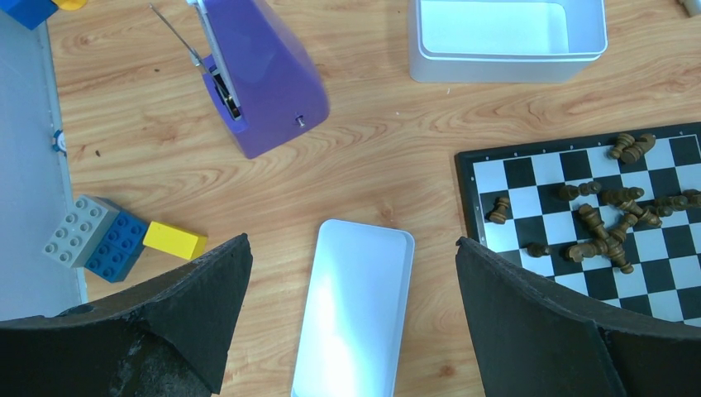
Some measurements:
The approach depth from the fingertips to the white rectangular tray at (x=364, y=256) is about 11.1 cm.
Depth-wise, along the approach, the board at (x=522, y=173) lies in front of the fingers by 18.3 cm.
The side offset from the fingertips to the white rectangular tray at (x=364, y=256) works out to 0.9 cm to the right.
To be in line with the board, the fingertips should slide 17.7 cm to the right.
